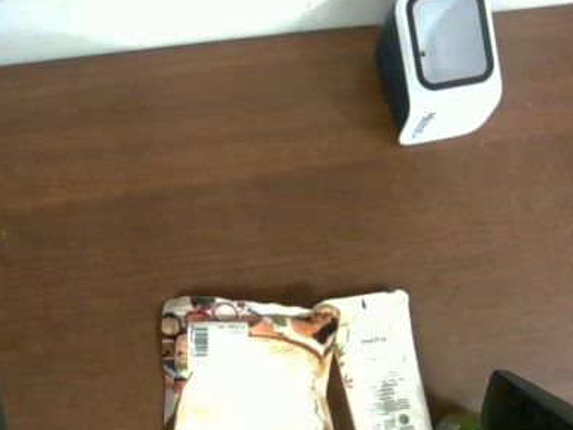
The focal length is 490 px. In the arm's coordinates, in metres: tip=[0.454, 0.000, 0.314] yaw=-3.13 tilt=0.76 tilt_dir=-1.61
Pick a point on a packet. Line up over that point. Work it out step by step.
Packet: at (247, 348)
Where the gripper would land: (225, 385)
Error right in the image ≈ 0.018 m
Error up in the image ≈ 0.029 m
Image right, in the arm's axes = (cos(yaw), sin(yaw)) = (cos(-3.13), sin(-3.13)) = (-1.000, -0.012)
Image up, in the arm's axes = (-sin(yaw), cos(yaw)) = (0.012, -1.000)
Move = error right · image right + error up · image up = 0.018 · (-1.000, -0.012) + 0.029 · (0.012, -1.000) = (-0.018, -0.029) m
Target = tip + move = (0.454, 0.000) + (-0.018, -0.029) = (0.436, -0.029) m
Length of the move = √((-0.018)² + (-0.029)²) = 0.034 m
Lined up before the move (within 0.02 m)? 0.034 ≥ 0.02, so no
